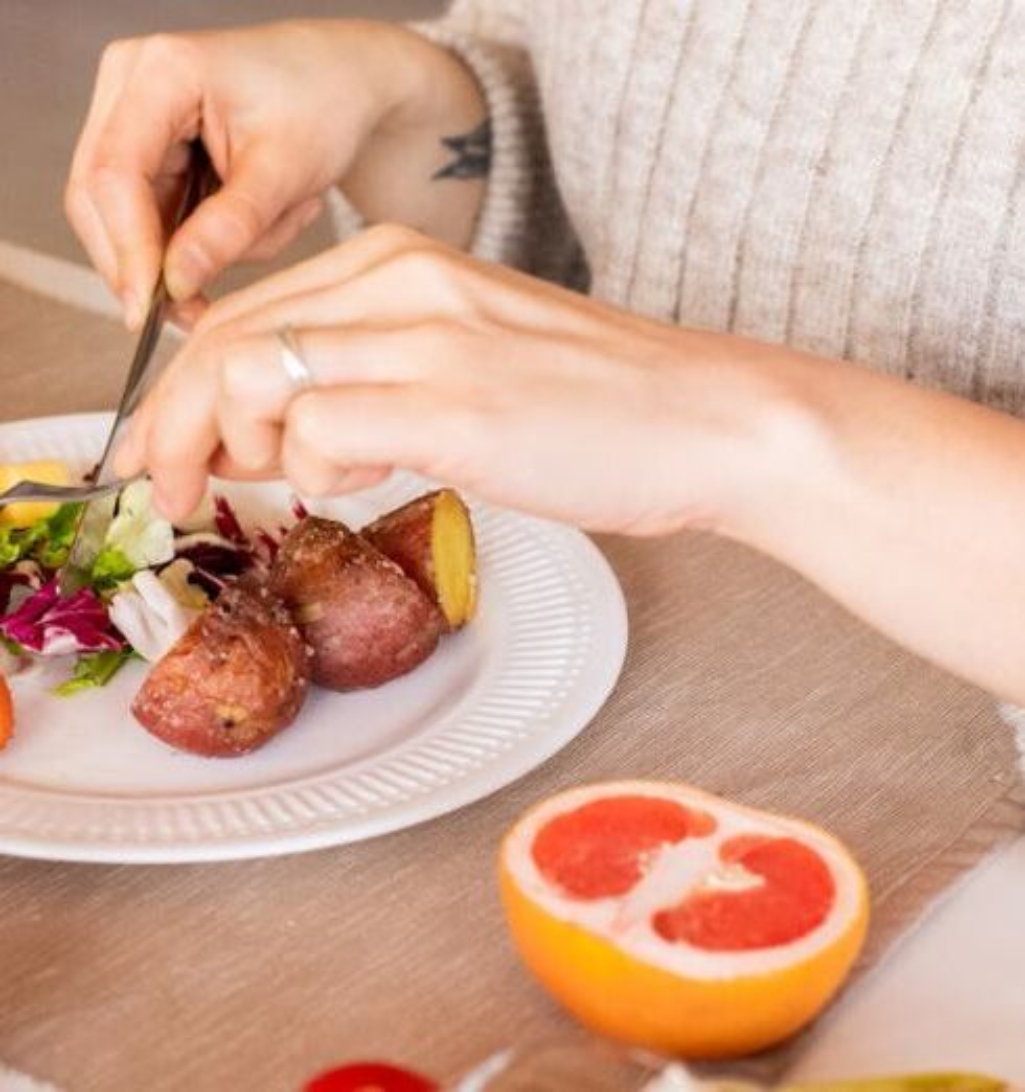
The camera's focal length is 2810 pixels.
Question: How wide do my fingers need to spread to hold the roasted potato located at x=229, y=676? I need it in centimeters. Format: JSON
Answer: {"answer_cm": 4.0}

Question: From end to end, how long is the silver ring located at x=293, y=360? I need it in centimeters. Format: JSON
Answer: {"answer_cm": 1.8}

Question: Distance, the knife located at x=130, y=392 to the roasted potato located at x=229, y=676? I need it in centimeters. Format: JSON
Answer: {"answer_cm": 14.9}

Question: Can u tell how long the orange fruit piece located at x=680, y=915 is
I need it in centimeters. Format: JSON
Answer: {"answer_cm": 9.2}

